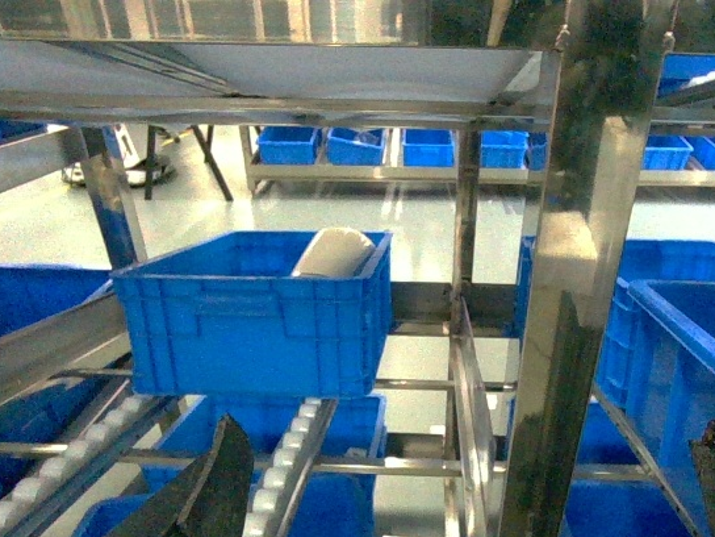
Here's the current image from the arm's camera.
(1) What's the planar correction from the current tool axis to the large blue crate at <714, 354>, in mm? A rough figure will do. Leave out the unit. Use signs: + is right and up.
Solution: 219, -162
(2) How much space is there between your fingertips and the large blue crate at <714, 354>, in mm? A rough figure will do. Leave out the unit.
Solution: 387
